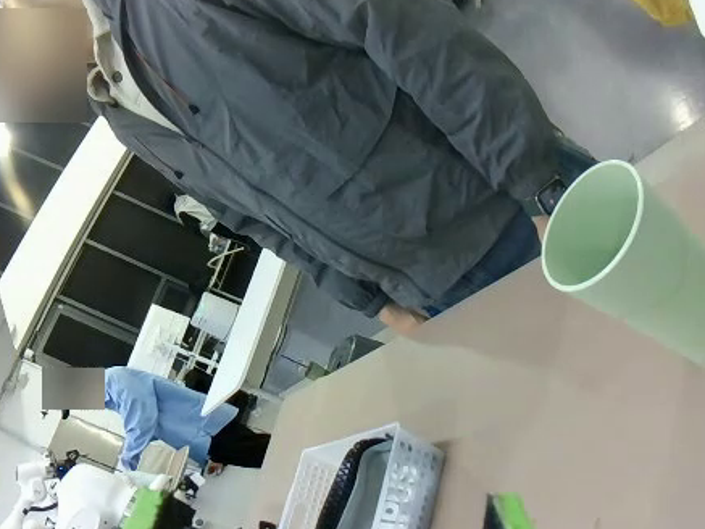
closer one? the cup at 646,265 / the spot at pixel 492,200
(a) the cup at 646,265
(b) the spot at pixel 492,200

(a) the cup at 646,265

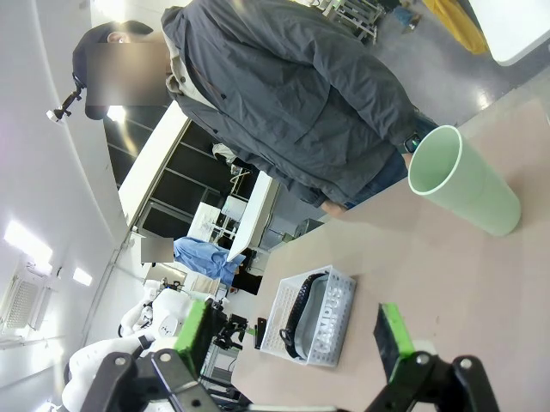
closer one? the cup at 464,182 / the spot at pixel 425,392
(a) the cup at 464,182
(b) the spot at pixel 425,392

(b) the spot at pixel 425,392

